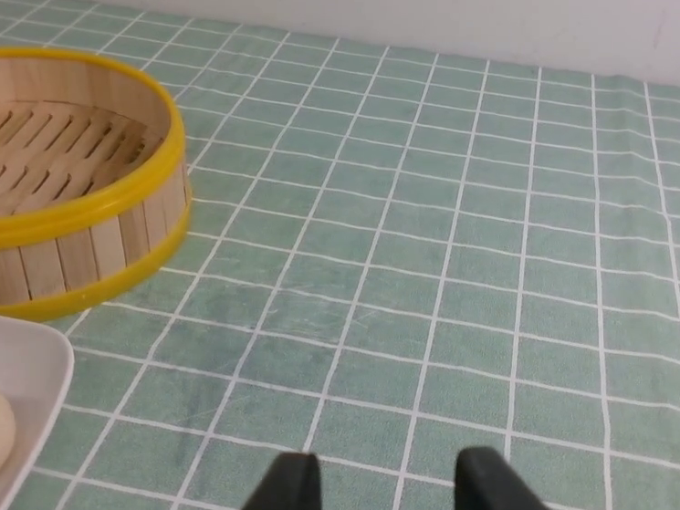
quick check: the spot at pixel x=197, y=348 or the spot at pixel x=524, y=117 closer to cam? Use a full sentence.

Between the spot at pixel x=197, y=348 and the spot at pixel x=524, y=117, the one closer to the camera is the spot at pixel x=197, y=348.

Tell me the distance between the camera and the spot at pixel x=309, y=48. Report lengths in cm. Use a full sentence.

The camera depth at the spot at pixel x=309, y=48 is 79 cm.

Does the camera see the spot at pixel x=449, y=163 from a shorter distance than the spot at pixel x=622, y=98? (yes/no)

yes

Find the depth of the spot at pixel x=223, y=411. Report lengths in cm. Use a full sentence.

The picture puts the spot at pixel x=223, y=411 at a depth of 42 cm.

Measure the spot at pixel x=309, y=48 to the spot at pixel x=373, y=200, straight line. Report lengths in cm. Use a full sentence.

The spot at pixel x=309, y=48 and the spot at pixel x=373, y=200 sit about 26 cm from each other.

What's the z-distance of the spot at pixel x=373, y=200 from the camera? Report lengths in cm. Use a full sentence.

Along the camera's viewing axis, the spot at pixel x=373, y=200 is 58 cm out.

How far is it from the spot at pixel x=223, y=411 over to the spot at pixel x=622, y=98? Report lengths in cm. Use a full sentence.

The vector from the spot at pixel x=223, y=411 to the spot at pixel x=622, y=98 has a length of 50 cm.

